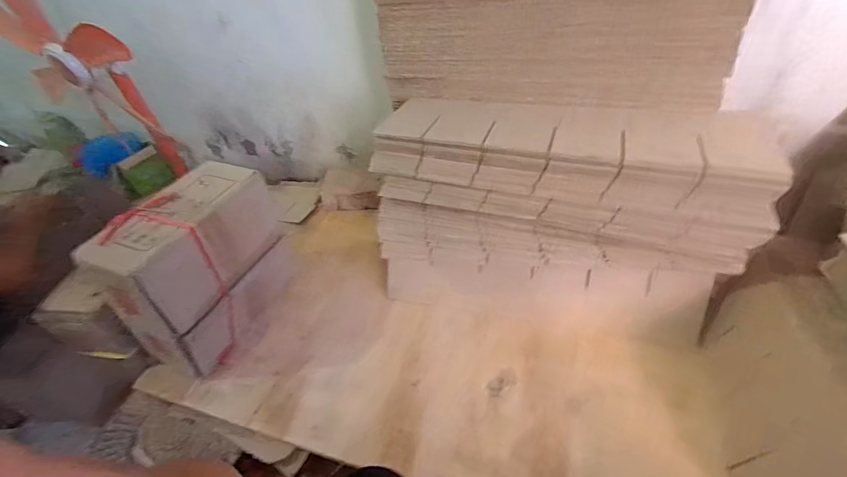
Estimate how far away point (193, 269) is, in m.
0.64
